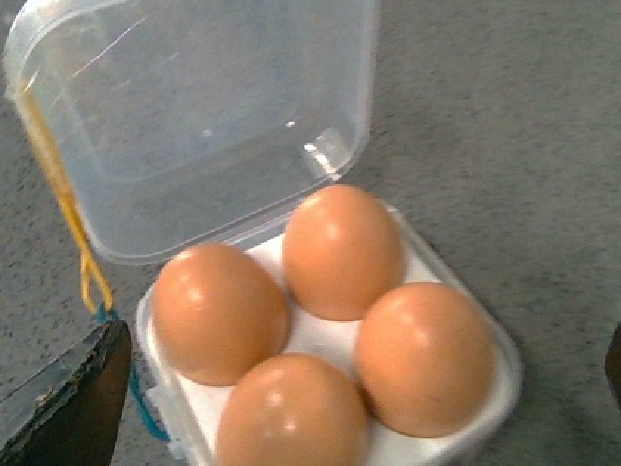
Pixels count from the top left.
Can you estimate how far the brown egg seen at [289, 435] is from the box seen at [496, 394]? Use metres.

It's about 0.066 metres.

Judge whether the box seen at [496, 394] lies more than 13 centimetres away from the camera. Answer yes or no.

Yes

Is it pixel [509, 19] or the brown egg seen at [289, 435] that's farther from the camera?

Pixel [509, 19], by depth.

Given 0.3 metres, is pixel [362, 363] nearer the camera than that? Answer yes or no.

Yes

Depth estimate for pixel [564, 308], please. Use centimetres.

Maybe 23.6 centimetres.

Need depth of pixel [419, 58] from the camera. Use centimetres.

Roughly 35.5 centimetres from the viewpoint.

